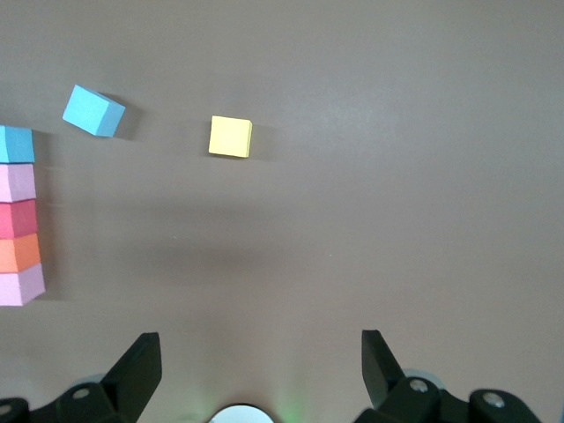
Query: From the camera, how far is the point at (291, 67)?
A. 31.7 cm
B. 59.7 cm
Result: B
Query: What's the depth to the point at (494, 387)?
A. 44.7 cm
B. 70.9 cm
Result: B
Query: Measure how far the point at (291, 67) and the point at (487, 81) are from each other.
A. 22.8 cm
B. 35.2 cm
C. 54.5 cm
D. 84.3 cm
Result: B
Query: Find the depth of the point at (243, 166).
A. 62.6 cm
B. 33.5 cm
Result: A
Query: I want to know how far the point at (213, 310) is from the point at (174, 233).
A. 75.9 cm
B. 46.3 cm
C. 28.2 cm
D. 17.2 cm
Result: D
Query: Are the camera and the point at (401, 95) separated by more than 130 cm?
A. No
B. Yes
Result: A
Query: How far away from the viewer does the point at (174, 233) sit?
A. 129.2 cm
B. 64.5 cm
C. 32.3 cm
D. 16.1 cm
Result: B
